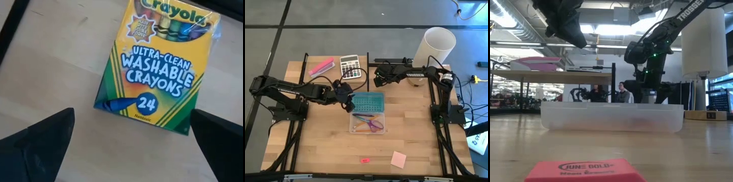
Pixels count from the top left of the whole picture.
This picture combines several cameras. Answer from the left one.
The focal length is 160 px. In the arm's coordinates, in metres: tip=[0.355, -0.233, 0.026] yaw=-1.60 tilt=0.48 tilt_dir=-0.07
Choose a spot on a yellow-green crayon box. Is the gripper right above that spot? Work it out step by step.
Yellow-green crayon box: at (158, 65)
Where the gripper would land: (131, 118)
Offset right in the image ≈ 0.020 m
Offset up in the image ≈ 0.038 m
Image right, in the arm's axes = (cos(yaw), sin(yaw)) = (cos(-1.60), sin(-1.60)) = (-0.029, -1.000)
Image up, in the arm's axes = (-sin(yaw), cos(yaw)) = (1.000, -0.029)
Move = offset right · image right + offset up · image up = 0.020 · (-0.029, -1.000) + 0.038 · (1.000, -0.029) = (0.037, -0.021) m
Target = tip + move = (0.355, -0.233) + (0.037, -0.021) = (0.392, -0.254) m
Distance to move = √(0.037² + (-0.021)²) = 0.043 m
Lined up (within 0.02 m)? 0.043 ≥ 0.02, so no
